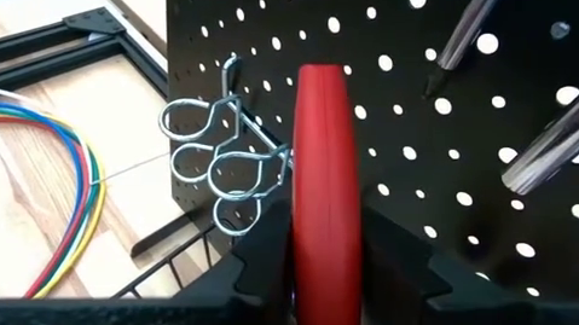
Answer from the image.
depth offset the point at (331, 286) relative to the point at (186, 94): -0.179 m
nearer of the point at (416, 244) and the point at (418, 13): the point at (416, 244)
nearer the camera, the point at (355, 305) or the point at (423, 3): the point at (355, 305)
